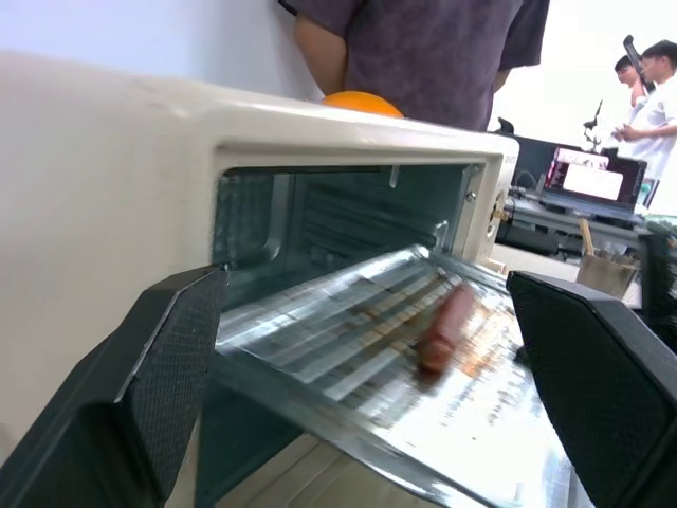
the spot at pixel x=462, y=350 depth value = 22.5 centimeters
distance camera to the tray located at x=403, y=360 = 20.8 centimeters
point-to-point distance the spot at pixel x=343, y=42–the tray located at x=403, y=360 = 72.5 centimeters
